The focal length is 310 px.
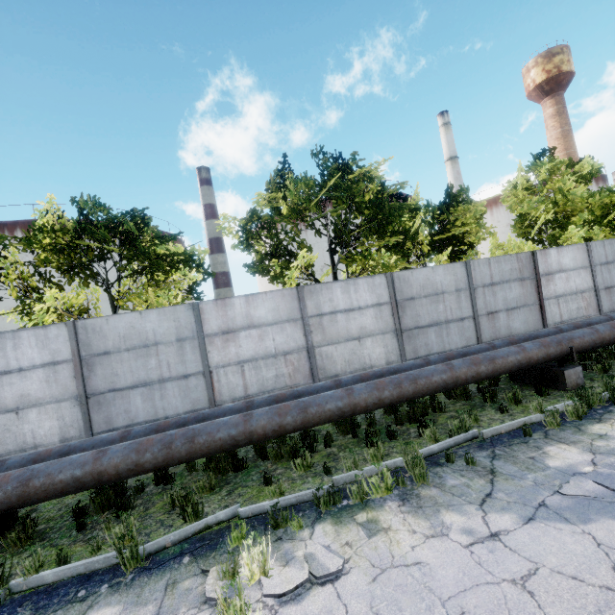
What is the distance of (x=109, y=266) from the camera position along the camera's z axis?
6700cm

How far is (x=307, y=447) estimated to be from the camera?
6.50 metres

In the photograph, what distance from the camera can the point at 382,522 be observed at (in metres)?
4.11

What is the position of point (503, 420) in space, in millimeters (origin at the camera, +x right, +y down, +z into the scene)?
(4099, 2367, 6445)

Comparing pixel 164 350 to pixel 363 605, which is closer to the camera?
pixel 363 605

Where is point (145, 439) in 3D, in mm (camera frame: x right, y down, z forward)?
(-2760, 2253, 5242)

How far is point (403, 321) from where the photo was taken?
31.7 ft

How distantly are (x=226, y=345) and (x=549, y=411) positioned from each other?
729cm

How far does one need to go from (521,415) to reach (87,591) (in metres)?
7.84

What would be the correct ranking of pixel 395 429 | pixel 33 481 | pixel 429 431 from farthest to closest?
pixel 395 429
pixel 429 431
pixel 33 481

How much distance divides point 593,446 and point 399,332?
205 inches

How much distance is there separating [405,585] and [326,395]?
3.16 metres

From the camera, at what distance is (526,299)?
1091cm

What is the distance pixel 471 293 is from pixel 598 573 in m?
8.37

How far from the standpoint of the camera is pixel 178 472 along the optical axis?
22.0ft

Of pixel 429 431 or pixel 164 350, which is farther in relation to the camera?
pixel 164 350

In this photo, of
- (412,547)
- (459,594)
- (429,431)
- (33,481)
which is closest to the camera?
(459,594)

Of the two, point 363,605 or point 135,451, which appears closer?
point 363,605

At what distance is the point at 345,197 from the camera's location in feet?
34.2

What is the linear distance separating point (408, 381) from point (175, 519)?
15.9 feet

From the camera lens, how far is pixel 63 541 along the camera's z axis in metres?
4.94

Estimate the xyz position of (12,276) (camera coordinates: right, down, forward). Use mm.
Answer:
(-9632, -1018, 10023)

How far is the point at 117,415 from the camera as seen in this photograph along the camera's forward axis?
764 centimetres
